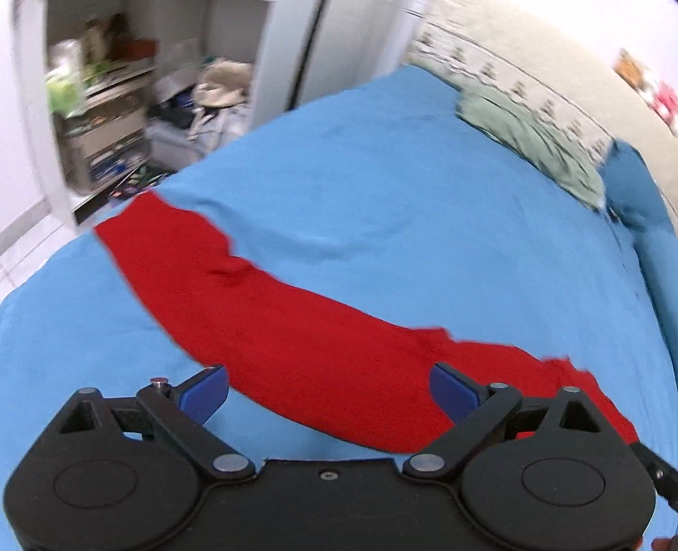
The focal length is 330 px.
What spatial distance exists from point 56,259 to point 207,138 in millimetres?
612

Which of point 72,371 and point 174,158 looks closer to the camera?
point 72,371

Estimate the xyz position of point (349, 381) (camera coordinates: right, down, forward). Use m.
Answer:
(0.009, 0.093, 0.277)

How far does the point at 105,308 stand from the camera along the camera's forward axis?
0.24 metres

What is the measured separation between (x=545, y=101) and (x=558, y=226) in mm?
832

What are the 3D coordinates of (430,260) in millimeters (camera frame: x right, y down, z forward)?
(122, -20, 426)

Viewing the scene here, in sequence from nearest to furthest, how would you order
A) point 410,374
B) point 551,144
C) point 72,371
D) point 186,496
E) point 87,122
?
point 186,496, point 72,371, point 410,374, point 87,122, point 551,144

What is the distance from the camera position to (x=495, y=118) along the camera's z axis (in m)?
0.93

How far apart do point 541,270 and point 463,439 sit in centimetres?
57.4

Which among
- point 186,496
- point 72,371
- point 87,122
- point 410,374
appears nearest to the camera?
point 186,496

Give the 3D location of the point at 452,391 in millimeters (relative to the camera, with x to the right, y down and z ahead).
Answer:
(46, 45, 119)

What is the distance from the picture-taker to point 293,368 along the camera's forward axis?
0.27m

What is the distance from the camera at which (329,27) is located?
0.87m

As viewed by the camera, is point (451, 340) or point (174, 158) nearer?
point (451, 340)

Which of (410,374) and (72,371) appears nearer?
(72,371)

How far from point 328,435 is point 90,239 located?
30.4 cm

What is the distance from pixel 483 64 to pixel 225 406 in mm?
1554

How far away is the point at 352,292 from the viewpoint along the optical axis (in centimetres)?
34.8

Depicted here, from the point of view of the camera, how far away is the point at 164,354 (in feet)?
0.78

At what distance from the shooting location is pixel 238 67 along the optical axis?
0.65 metres

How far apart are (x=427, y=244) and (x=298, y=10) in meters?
0.64

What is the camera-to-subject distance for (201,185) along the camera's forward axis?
35.1cm

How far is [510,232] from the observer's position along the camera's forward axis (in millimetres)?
563
